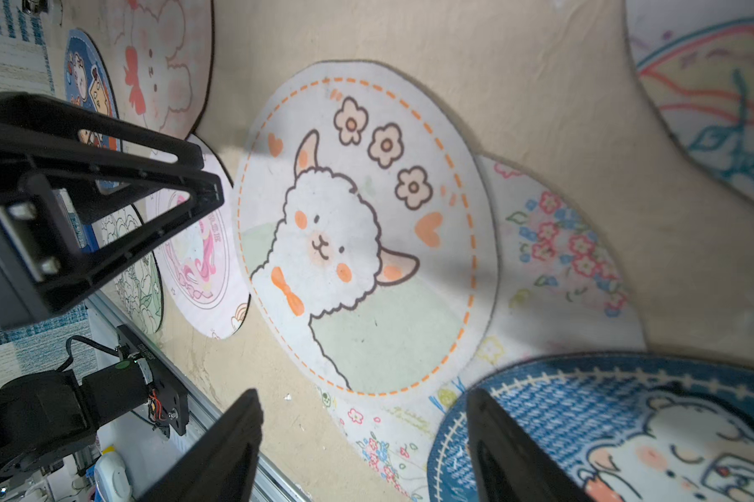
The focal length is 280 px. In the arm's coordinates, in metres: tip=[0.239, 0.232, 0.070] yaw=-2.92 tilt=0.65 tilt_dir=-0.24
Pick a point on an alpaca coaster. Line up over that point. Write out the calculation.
Alpaca coaster: pixel (367, 255)
Going straight down, the gripper lands at: (429, 339)
Offset right in the picture: about -0.037 m
Offset up in the picture: about 0.036 m
Picture right, in the arm's axes = (cos(yaw), sin(yaw)) = (cos(-2.92), sin(-2.92)) = (-0.976, -0.220)
Picture up, in the arm's axes = (-sin(yaw), cos(yaw)) = (0.220, -0.976)
Move = offset right * picture right + offset up * picture up = -0.037 * (-0.976, -0.220) + 0.036 * (0.220, -0.976) = (0.044, -0.027) m
New position = tip + move = (0.239, 0.232) + (0.044, -0.027) = (0.283, 0.205) m
Distance to move = sqrt(0.044^2 + (-0.027)^2) = 0.052 m
Lined up before the move (within 0.02 m)? 0.052 >= 0.02, so no
